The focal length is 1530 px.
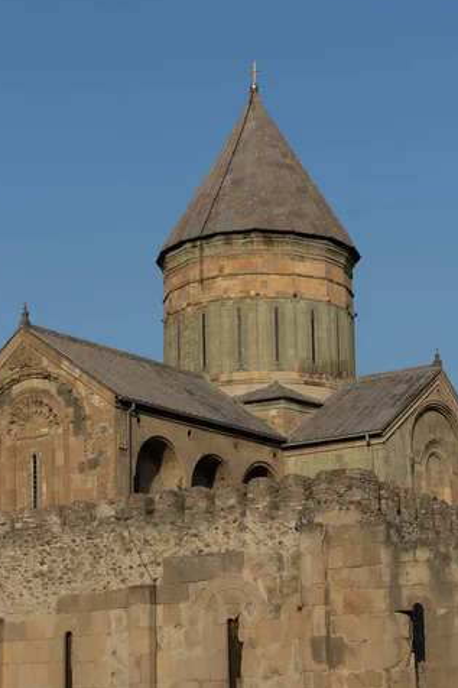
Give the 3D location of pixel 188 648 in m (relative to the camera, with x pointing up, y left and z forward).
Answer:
(-4.01, 0.53, 20.25)

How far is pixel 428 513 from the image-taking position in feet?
65.8

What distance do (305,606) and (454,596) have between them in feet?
6.47

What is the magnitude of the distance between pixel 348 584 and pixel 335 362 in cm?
1883

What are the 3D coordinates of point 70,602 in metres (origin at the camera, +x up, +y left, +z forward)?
(-3.64, 2.24, 21.62)

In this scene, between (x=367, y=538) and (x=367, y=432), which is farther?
(x=367, y=432)

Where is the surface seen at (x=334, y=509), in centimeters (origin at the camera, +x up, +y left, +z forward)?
(-208, -132, 1926)

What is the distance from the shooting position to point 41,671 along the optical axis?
21.9 metres

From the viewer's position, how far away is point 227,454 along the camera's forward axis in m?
33.4

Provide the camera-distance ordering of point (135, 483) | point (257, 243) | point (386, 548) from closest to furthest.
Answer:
1. point (386, 548)
2. point (135, 483)
3. point (257, 243)

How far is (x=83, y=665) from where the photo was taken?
70.0ft

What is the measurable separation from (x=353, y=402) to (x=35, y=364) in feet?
25.3

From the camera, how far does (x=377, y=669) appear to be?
1848cm

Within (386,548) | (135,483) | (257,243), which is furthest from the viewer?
(257,243)

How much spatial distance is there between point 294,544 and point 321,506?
59cm

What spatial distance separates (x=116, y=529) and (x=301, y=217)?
58.1ft

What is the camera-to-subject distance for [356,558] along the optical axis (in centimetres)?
1893

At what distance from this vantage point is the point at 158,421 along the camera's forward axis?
104ft

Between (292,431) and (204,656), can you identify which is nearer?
(204,656)

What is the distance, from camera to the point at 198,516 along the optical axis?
66.8 feet

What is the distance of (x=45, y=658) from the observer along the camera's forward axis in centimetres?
2182

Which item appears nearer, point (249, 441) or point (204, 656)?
point (204, 656)

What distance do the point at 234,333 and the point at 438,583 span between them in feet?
61.8
